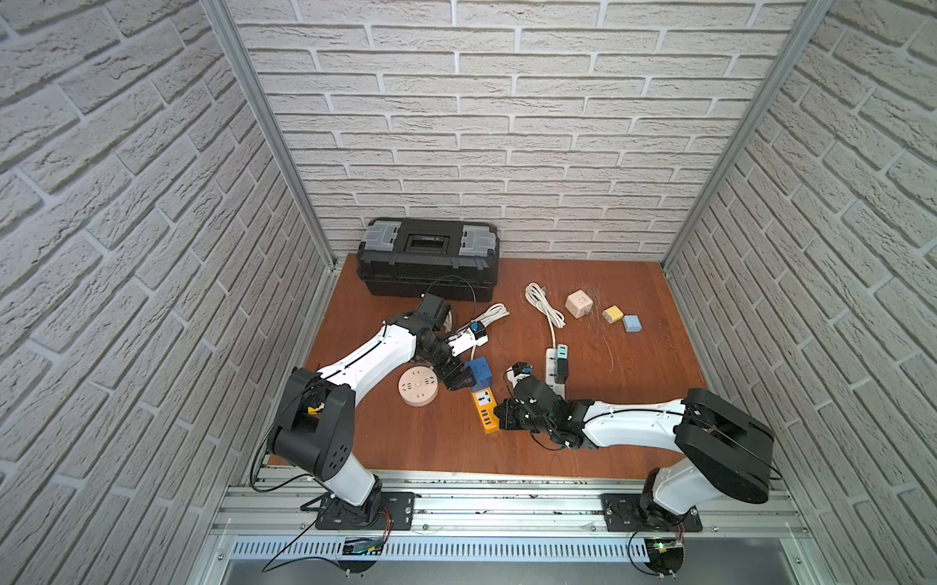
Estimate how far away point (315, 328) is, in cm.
107.4
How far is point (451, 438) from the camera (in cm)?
85.9
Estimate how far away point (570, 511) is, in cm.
77.0
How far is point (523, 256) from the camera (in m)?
1.252
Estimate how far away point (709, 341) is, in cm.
104.3
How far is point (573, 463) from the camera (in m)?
0.826
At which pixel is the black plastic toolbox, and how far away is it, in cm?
(442, 260), 99.8 cm
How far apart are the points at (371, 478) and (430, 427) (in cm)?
23.4
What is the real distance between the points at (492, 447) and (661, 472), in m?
0.364
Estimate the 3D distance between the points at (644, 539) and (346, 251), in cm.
117.0
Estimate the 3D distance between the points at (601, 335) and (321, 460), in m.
0.826
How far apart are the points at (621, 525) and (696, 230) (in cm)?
87.6
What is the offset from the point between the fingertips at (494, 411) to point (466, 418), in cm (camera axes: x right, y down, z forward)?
-6.9, 2.5, 2.7
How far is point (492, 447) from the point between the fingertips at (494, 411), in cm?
8.2
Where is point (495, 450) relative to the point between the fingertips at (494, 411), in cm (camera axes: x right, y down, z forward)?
0.3, 8.6, -2.2
